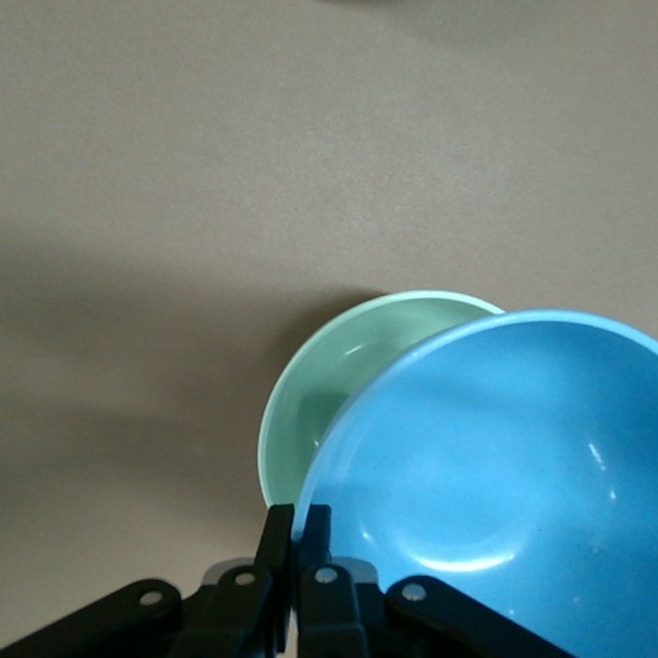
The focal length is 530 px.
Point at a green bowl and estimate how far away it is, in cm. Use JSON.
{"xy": [343, 357], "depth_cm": 24.2}
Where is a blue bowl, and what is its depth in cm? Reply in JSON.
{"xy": [540, 462], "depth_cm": 17.1}
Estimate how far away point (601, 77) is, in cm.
25.6
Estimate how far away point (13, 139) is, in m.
0.220
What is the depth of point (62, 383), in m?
0.244
